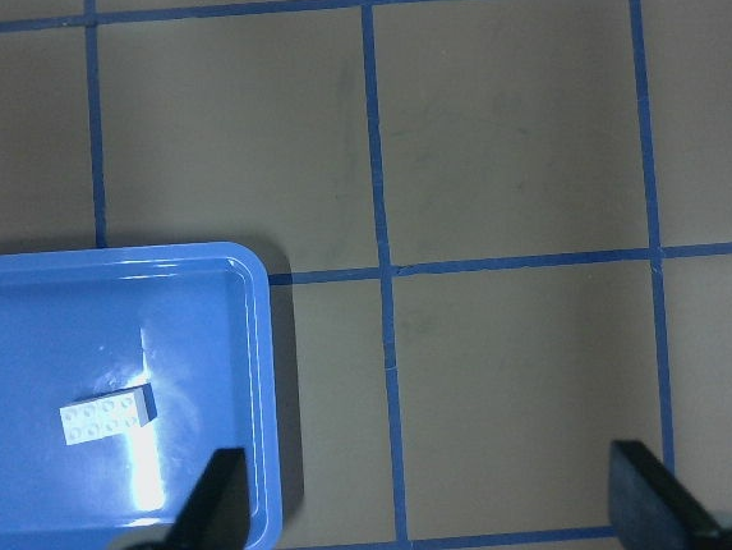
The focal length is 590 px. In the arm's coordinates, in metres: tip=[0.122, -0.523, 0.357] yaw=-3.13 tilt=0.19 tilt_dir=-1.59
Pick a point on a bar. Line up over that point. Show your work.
Bar: pixel (106, 415)
Going straight down, the gripper lands at: (395, 343)
Error right in the image ≈ -0.243 m
Error up in the image ≈ -0.053 m
Image right, in the arm's axes = (cos(yaw), sin(yaw)) = (cos(-3.13), sin(-3.13)) = (-1.000, -0.012)
Image up, in the arm's axes = (-sin(yaw), cos(yaw)) = (0.012, -1.000)
Move = error right * image right + error up * image up = -0.243 * (-1.000, -0.012) + (-0.053) * (0.012, -1.000) = (0.242, 0.056) m
Target = tip + move = (0.122, -0.523) + (0.242, 0.056) = (0.364, -0.467) m
Distance to move = sqrt(0.242^2 + 0.056^2) = 0.248 m
Lined up already (within 0.02 m)? 0.248 >= 0.02, so no
